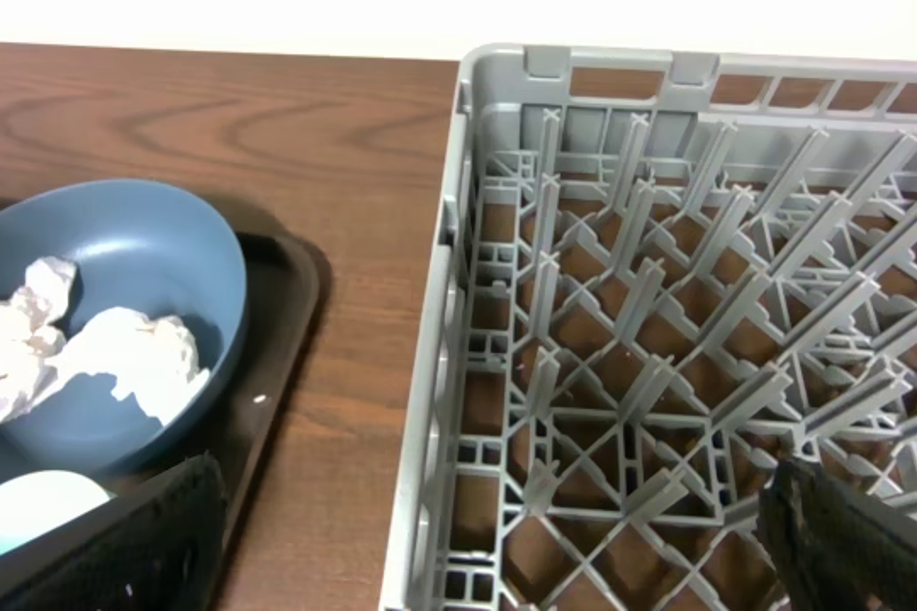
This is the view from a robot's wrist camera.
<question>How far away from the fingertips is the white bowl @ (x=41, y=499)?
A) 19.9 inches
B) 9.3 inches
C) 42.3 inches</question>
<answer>B)</answer>
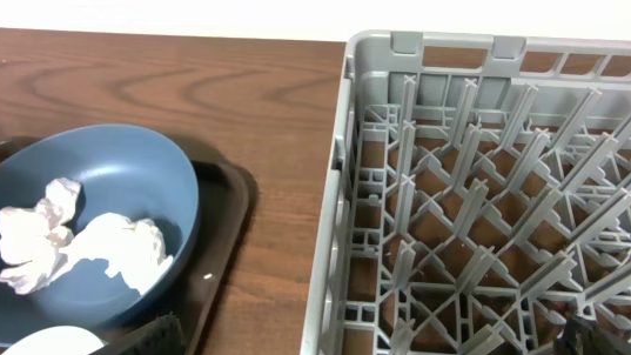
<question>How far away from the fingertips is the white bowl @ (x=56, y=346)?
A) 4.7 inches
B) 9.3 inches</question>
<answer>B)</answer>
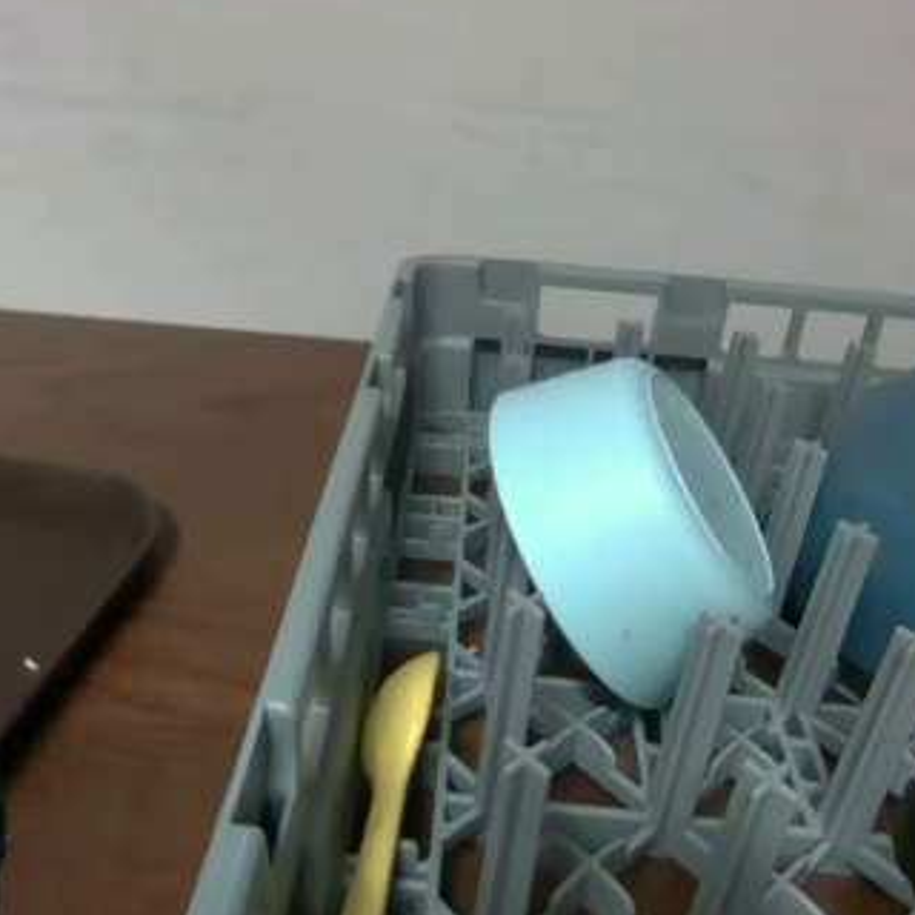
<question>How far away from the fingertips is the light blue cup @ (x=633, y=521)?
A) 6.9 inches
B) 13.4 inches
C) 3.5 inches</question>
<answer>A)</answer>
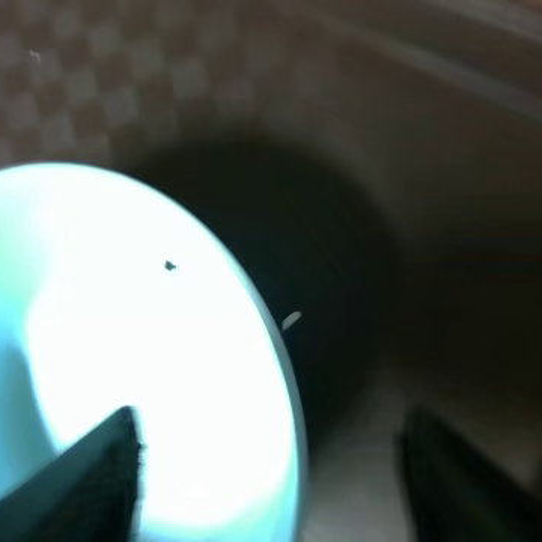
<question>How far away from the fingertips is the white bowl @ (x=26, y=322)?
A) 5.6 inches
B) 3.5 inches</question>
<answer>B)</answer>
